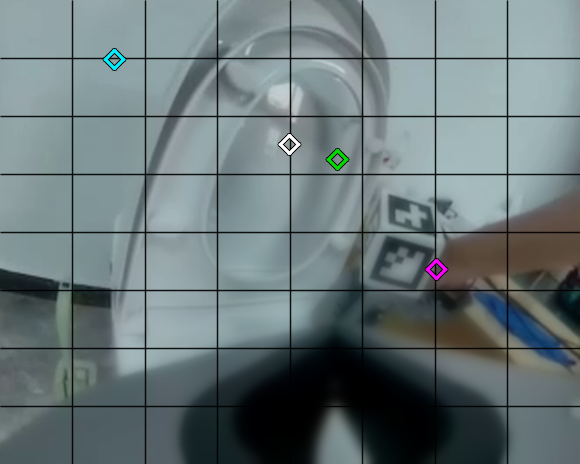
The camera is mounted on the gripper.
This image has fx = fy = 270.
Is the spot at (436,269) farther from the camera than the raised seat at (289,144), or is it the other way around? raised seat at (289,144)
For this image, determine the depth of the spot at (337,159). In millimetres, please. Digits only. 449
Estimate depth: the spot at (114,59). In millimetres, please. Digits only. 440
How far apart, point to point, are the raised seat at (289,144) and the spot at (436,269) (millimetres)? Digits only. 287
